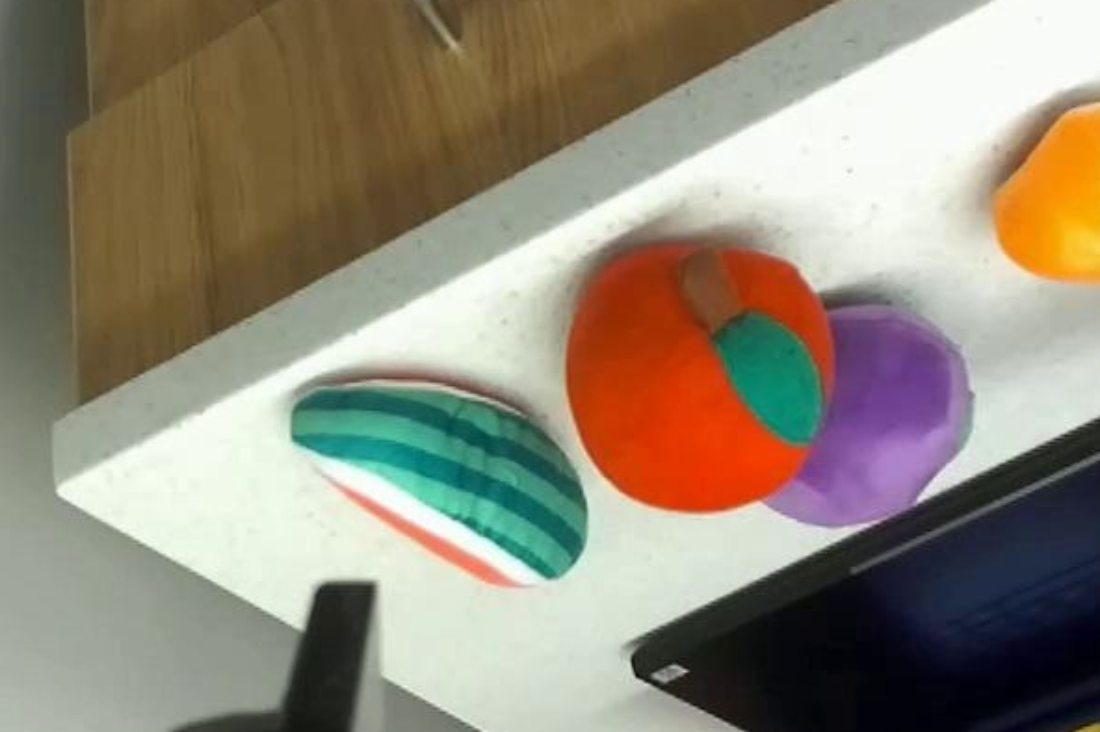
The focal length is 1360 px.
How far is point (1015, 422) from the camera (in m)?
0.535
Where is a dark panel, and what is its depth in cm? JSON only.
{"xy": [1008, 541], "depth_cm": 57.8}
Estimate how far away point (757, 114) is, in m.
0.385
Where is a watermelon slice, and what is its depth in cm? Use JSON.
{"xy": [452, 474], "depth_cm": 43.4}
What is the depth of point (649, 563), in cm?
56.8
